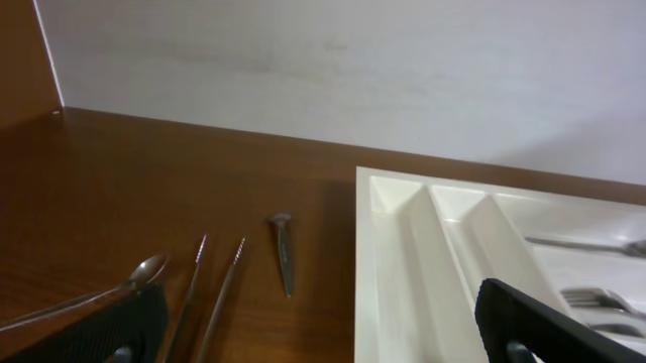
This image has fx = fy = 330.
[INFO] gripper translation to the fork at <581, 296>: Right by 265 mm, down by 180 mm and forward by 177 mm
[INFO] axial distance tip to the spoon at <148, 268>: 169 mm
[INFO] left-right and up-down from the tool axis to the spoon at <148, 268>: Left by 165 mm and down by 136 mm
